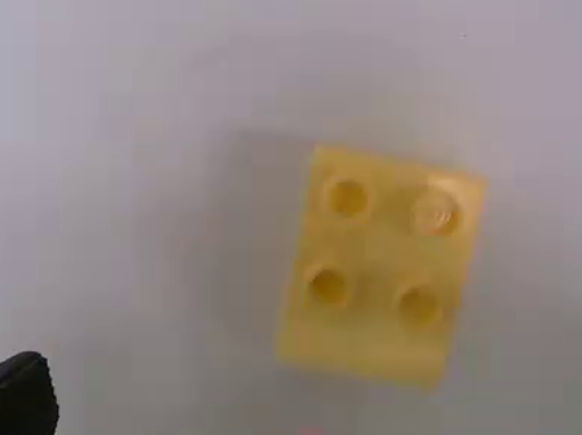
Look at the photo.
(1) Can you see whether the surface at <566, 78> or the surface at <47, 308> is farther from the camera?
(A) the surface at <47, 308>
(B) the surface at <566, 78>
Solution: (A)
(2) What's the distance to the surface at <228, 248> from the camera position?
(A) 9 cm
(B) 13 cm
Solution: (B)
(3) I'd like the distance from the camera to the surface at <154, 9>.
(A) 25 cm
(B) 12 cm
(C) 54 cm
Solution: (B)
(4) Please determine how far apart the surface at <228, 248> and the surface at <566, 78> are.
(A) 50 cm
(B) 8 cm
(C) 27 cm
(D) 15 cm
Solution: (B)
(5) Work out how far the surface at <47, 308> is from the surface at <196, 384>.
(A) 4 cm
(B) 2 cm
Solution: (A)
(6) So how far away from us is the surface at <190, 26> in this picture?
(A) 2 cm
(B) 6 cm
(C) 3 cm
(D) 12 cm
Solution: (D)
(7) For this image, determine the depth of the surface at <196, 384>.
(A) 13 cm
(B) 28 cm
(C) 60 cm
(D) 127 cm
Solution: (A)
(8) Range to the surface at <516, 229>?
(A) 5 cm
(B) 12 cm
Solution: (B)
